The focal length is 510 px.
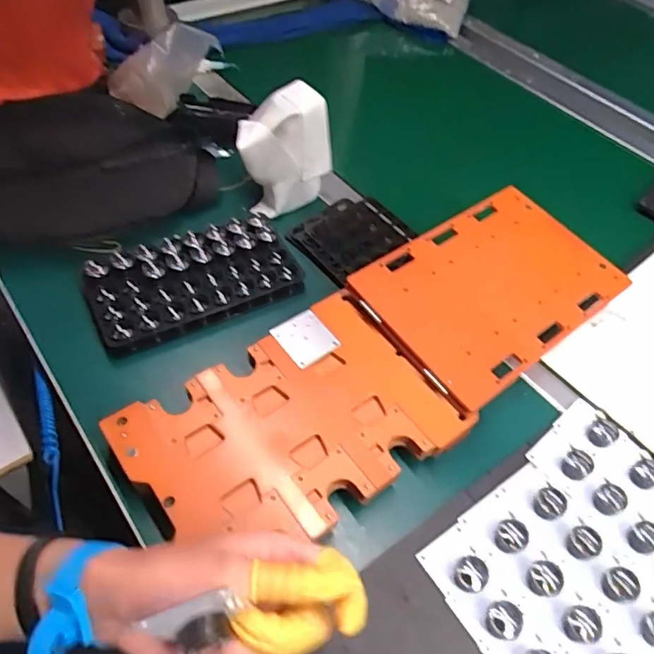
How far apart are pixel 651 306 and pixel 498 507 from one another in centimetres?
30.2

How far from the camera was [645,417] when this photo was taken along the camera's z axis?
494 mm

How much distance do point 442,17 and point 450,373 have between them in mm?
715

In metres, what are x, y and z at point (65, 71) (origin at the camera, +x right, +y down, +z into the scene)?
(-0.358, -0.350, 0.703)

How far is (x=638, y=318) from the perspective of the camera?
1.752 feet

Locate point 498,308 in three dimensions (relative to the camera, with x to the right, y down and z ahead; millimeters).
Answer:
(155, -17, 463)

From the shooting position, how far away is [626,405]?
0.495 meters

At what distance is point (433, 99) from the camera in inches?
39.14

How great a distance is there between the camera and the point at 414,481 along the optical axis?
415 mm

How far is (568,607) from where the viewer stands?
36.1 cm

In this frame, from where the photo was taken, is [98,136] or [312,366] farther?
[98,136]

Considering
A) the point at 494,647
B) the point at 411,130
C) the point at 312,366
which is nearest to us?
the point at 494,647

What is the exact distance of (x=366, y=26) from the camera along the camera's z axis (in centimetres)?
90.7

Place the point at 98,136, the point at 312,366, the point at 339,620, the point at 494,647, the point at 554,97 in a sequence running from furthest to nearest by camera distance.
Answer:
the point at 554,97
the point at 98,136
the point at 312,366
the point at 494,647
the point at 339,620

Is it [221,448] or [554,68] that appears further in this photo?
[554,68]

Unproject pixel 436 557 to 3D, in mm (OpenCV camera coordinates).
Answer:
(80, 169, 377)

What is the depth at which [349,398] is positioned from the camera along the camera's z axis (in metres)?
0.422

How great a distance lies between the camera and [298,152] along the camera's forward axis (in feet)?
1.755

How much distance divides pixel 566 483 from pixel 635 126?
70.6cm

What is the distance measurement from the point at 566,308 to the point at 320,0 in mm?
781

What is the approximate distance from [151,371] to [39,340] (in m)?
0.107

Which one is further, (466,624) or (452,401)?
(452,401)

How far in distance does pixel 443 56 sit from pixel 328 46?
20.7 centimetres
